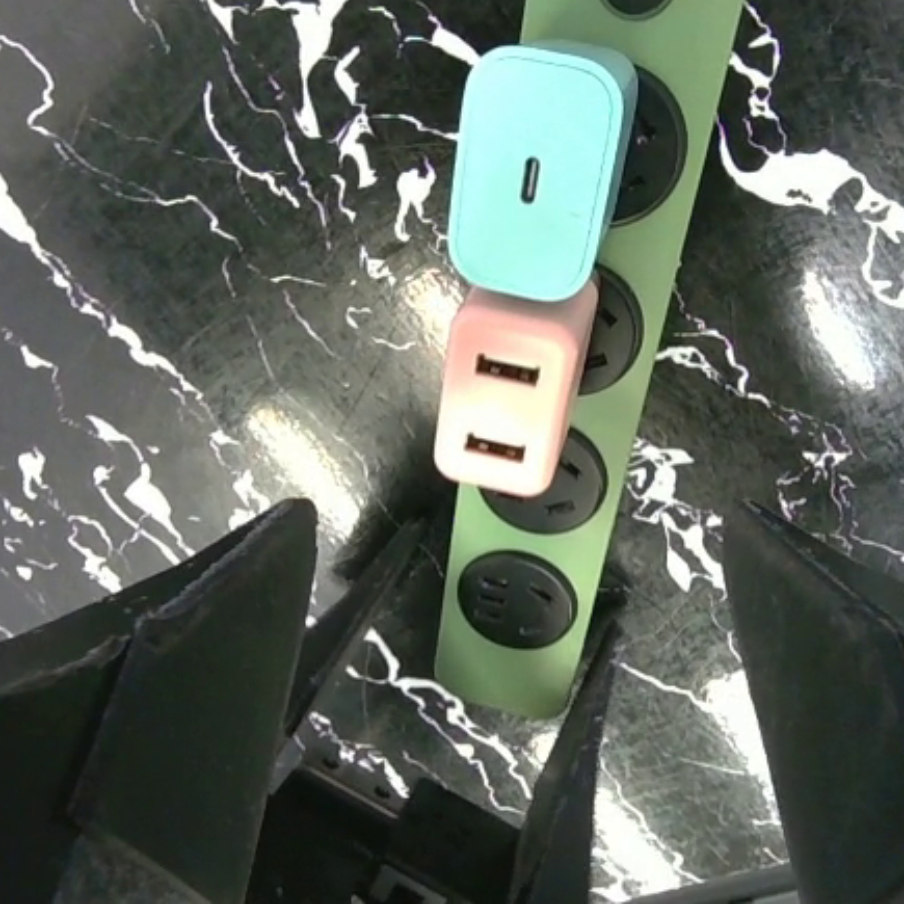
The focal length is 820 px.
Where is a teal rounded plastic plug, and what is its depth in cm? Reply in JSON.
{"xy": [539, 167], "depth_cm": 14.1}
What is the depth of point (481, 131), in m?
0.140
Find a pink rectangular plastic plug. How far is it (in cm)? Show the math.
Position in the image: (514, 395)
Opposite edges: (444, 363), (576, 392)
Size in the image = sqrt((576 - 444)^2 + (392 - 363)^2) = 135 px
Physical size ≈ 2.7 cm
Depth = focal length * physical size / size in the image = 820 * 2.7 / 135 = 16.4 cm
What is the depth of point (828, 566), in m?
0.108
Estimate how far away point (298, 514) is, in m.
0.139
